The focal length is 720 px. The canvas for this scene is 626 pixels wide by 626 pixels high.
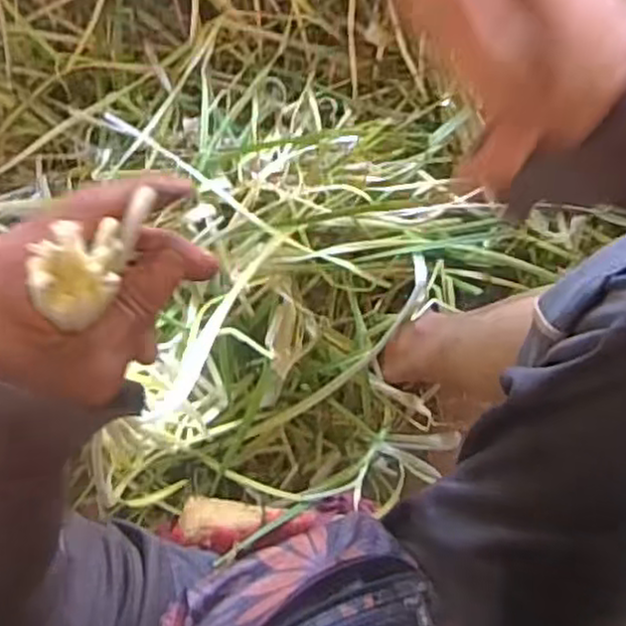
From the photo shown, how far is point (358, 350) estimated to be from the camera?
70.4cm

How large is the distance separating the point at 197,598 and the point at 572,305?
30.6 centimetres

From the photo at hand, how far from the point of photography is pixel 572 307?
0.41 m

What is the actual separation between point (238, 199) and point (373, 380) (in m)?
0.21

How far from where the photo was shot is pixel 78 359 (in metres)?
0.26

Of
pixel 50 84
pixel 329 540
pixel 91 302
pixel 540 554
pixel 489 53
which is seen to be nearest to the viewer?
pixel 489 53

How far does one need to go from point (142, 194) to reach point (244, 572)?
343 millimetres

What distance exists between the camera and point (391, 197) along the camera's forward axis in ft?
2.29

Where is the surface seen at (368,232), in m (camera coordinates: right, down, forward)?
(0.052, -0.077, 0.698)

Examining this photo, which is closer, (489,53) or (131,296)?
(489,53)

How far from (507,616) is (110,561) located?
0.820 ft

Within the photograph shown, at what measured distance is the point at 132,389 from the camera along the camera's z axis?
0.30 meters

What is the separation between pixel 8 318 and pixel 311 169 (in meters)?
0.49

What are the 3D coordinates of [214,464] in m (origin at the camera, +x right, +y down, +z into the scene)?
(-0.099, 0.152, 0.717)

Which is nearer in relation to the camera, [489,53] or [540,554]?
[489,53]

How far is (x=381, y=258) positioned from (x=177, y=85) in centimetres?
27.3

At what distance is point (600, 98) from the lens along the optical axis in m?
0.22

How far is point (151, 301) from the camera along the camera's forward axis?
0.27m

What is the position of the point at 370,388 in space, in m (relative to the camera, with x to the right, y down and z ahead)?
(0.055, 0.073, 0.701)

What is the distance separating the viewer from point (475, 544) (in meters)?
0.43

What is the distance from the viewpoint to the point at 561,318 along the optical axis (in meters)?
0.42

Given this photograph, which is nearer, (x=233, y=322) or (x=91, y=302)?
(x=91, y=302)

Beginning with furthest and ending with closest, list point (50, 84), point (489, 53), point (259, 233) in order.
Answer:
point (50, 84)
point (259, 233)
point (489, 53)
